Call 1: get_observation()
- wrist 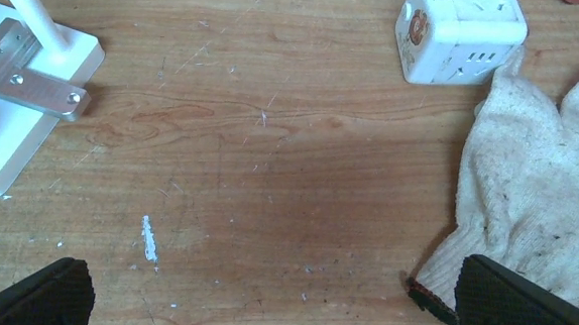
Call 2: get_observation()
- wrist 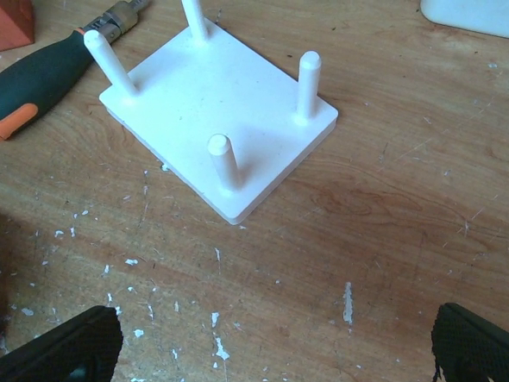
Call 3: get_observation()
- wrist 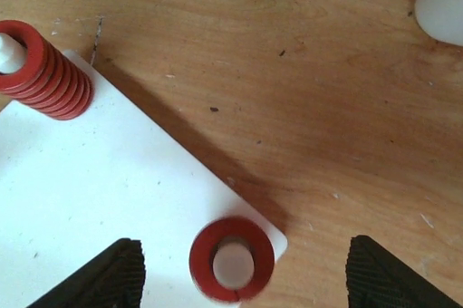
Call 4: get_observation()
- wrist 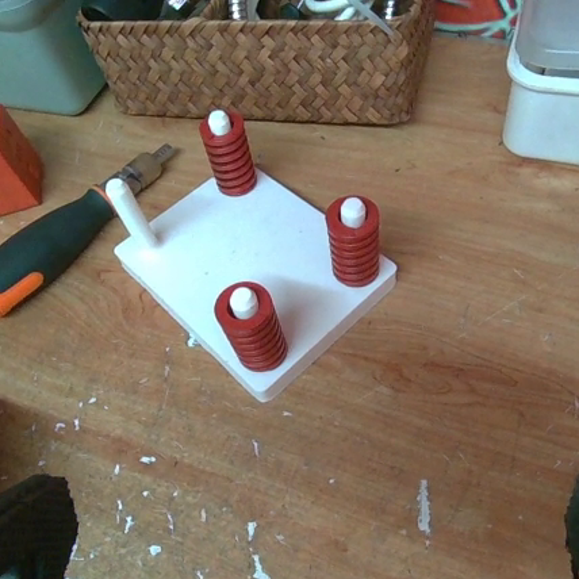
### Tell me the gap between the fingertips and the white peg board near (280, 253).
0.266 m

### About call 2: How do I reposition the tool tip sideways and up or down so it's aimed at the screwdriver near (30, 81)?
left by 0.196 m; up by 0.042 m

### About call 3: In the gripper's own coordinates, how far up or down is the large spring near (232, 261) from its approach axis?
down by 0.019 m

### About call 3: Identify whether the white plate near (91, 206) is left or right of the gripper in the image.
left

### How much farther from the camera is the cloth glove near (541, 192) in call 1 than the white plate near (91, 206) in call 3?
0.051 m

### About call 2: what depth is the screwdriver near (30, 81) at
0.262 m

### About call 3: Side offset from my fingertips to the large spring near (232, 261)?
left by 0.005 m

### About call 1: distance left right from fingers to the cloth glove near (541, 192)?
right by 0.155 m

